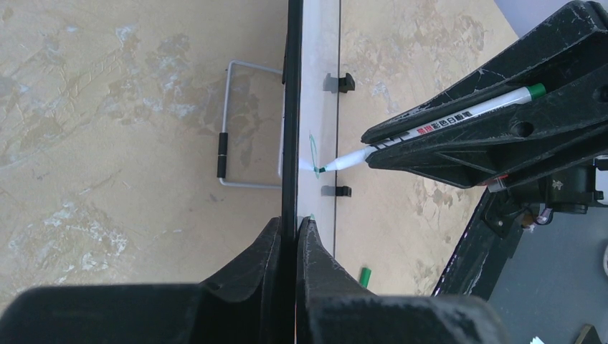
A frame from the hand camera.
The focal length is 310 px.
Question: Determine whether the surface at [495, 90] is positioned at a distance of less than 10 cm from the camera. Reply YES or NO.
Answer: NO.

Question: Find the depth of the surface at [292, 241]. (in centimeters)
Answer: Estimated at 11.7 cm.

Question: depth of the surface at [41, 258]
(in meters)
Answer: It's roughly 0.296 m from the lens.

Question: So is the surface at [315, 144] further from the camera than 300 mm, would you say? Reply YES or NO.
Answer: NO.

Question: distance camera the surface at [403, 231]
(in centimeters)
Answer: The depth is 48.0 cm.

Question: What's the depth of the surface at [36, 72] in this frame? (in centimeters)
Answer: The camera is 30.1 cm from the surface at [36, 72].

